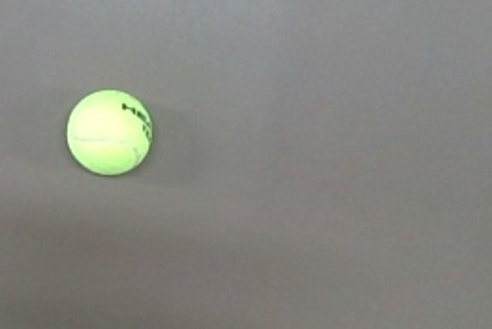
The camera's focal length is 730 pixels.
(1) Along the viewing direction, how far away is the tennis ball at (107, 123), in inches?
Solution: 21.5 inches
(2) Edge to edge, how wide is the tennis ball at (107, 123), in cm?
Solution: 6.4 centimeters
